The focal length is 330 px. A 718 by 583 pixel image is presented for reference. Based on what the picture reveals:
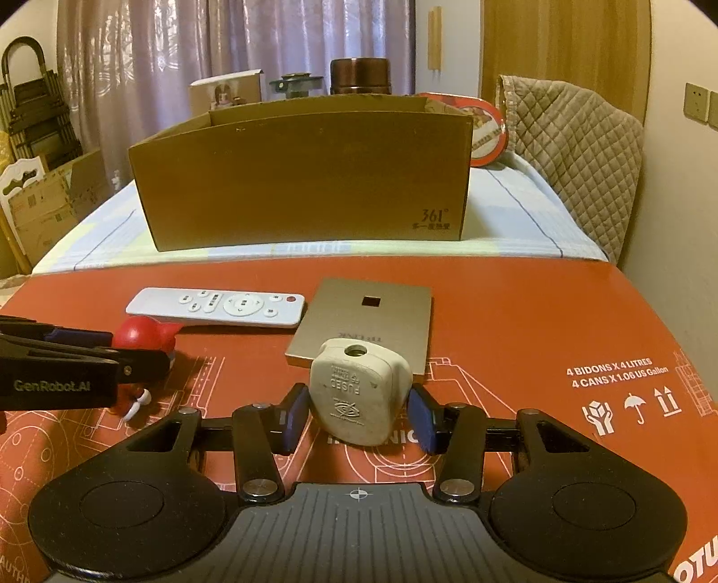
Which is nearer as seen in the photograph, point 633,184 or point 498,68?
point 498,68

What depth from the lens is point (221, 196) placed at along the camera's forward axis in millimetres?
287

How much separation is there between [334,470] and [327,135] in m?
0.246

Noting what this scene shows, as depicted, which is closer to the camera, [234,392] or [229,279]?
[234,392]

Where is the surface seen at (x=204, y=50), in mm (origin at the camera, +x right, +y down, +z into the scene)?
(-673, -1132, 1009)

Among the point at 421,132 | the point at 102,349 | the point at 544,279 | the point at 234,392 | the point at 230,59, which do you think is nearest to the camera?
the point at 102,349

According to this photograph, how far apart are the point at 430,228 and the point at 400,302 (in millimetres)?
111

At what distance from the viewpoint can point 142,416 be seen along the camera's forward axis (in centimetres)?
17.0

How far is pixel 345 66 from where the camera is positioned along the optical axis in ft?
1.502

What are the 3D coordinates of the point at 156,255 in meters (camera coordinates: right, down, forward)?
(-0.226, -0.061, 0.321)

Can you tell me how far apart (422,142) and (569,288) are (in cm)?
18.3

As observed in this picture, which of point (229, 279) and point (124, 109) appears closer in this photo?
point (229, 279)

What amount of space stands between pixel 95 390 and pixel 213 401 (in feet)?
0.272

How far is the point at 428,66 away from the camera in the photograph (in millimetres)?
839

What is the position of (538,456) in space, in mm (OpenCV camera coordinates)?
(40, 33, 62)

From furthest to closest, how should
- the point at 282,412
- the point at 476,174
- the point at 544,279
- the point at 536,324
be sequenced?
the point at 476,174 > the point at 544,279 > the point at 536,324 > the point at 282,412

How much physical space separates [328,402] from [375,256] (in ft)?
0.633

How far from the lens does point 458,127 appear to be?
0.803ft

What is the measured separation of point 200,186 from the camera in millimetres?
278

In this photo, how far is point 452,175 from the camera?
275mm

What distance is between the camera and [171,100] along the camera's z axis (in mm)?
1157

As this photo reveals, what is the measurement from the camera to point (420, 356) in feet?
0.652

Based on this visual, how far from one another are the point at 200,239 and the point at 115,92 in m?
1.631
